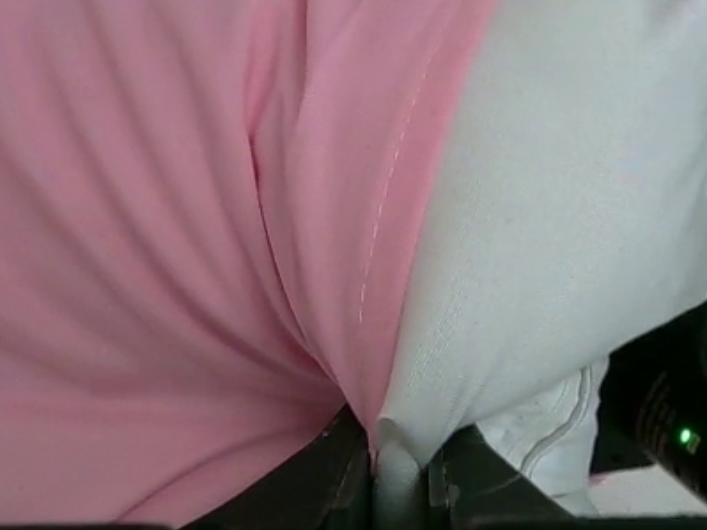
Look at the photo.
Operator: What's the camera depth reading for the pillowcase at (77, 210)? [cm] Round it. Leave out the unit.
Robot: 20
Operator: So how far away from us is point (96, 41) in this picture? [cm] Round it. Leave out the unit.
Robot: 22
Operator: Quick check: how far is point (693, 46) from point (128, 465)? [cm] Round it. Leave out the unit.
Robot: 18
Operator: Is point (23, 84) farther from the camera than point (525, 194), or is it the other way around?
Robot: point (23, 84)
